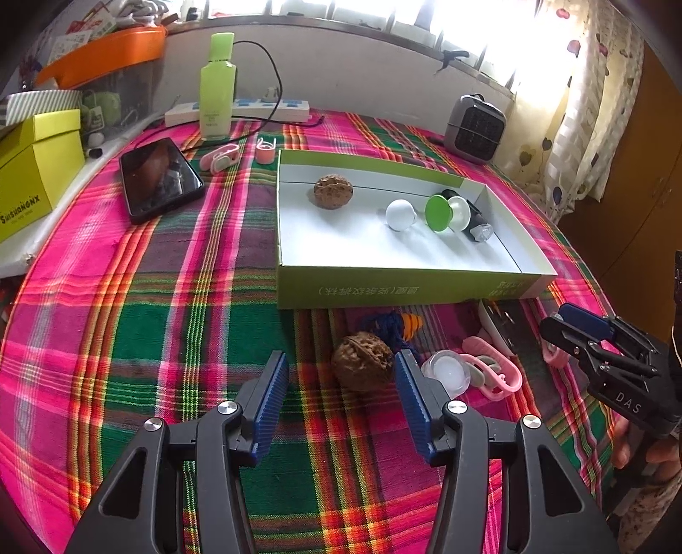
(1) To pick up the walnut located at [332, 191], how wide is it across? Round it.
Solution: 0.03 m
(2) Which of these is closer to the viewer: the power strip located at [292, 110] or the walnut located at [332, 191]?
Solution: the walnut
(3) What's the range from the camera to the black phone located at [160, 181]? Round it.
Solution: 0.19 m
